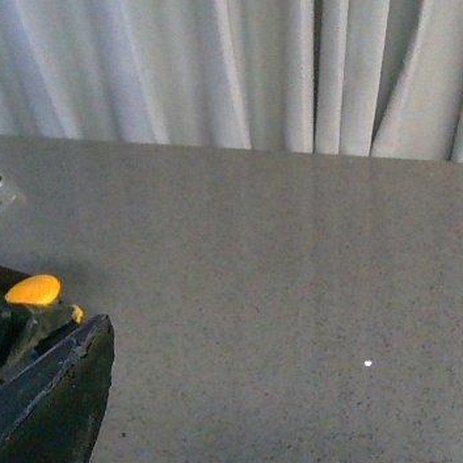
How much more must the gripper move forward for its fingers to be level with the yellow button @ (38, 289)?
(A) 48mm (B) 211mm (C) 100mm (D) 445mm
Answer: B
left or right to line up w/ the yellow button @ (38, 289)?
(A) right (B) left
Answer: B
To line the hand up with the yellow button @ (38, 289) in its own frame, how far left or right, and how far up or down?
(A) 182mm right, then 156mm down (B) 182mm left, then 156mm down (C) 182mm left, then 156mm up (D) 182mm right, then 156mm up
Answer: B
